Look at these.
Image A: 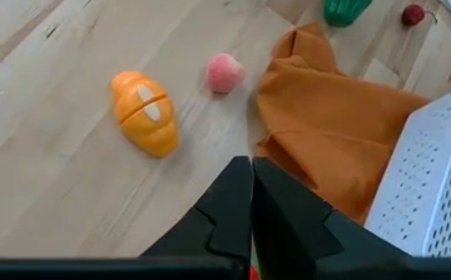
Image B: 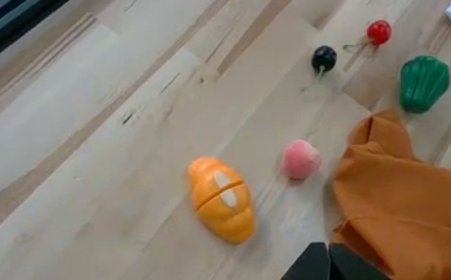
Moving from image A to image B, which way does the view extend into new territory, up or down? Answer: up
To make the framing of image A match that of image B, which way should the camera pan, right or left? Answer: left
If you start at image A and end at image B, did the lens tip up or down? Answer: up
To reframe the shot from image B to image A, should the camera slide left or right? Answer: right
